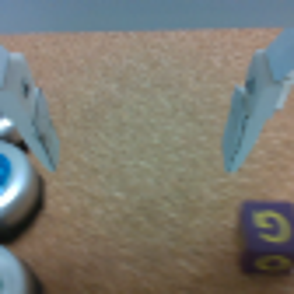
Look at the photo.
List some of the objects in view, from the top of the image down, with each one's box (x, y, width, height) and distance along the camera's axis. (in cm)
silver round metal object: [0, 116, 21, 28]; 30.0 cm
silver round metal object: [0, 144, 42, 94]; 26.1 cm
purple letter cube: [242, 200, 52, 73]; 23.1 cm

